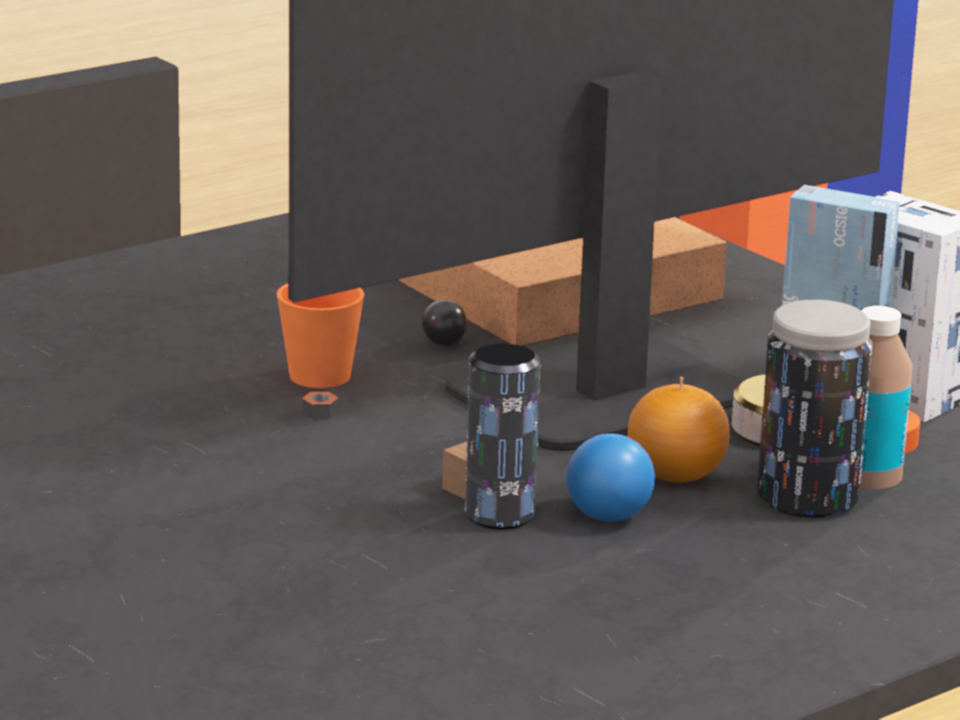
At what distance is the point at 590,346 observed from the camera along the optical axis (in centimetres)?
229.3

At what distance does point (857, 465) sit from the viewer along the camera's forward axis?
212.6 cm

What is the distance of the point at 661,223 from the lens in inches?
101.49

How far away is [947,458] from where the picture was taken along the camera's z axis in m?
2.240

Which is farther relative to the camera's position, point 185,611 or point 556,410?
point 556,410

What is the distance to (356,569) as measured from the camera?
6.654 feet

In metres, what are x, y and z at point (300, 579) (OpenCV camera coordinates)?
(-0.130, 0.159, 2.011)

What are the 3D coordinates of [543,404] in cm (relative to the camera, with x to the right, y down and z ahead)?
(5.3, 3.7, 229.5)

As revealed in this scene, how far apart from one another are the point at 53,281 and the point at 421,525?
1.990ft

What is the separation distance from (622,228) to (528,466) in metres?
0.270

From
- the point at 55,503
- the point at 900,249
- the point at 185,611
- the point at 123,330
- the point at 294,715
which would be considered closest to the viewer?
the point at 294,715

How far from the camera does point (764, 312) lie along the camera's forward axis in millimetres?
2530

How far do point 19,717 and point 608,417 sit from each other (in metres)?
0.640

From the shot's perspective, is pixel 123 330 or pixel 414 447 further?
pixel 123 330

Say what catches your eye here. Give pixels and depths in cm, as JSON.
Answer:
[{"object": "monitor", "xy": [566, 152], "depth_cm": 223.3}, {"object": "can", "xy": [502, 436], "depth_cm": 206.2}]

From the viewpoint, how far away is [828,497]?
211.8 centimetres

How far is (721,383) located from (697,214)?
57.49 inches

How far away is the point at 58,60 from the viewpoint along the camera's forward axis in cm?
625.4
